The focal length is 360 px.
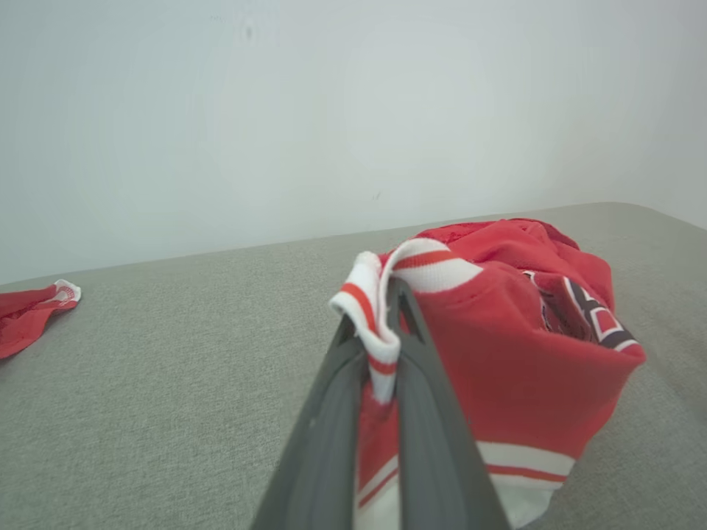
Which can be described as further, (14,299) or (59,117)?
(59,117)

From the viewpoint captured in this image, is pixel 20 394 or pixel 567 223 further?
pixel 567 223

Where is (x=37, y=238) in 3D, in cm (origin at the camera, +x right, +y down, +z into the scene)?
(-47.2, -3.9, 54.3)

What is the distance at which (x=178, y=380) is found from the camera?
26.2 centimetres

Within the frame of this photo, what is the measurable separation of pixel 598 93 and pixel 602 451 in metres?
0.767

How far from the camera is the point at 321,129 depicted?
0.594 meters

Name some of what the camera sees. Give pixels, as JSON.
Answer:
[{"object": "striped hem", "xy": [378, 346]}]

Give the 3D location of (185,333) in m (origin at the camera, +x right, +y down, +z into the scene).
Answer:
(-0.143, 0.059, 0.308)

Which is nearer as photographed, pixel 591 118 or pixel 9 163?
pixel 9 163

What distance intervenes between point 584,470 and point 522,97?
26.28 inches

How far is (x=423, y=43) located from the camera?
58.1cm

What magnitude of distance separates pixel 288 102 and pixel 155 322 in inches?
15.42

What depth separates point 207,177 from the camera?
1.891 ft

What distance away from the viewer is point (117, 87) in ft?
1.633

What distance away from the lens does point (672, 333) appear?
294 millimetres

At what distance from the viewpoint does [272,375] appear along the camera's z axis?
26.4cm

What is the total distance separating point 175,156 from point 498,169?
0.585 meters

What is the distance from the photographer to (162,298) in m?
0.359
